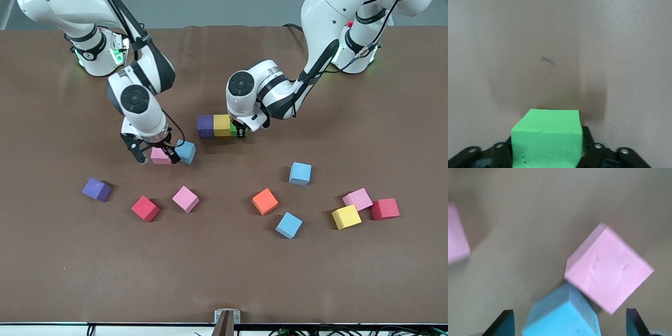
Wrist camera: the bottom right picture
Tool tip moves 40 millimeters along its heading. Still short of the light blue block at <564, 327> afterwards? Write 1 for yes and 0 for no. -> 0
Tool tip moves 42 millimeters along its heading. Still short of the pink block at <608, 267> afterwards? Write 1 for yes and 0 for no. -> 0
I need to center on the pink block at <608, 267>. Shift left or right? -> My answer: right.
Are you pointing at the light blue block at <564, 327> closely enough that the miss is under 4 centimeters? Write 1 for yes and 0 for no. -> 1
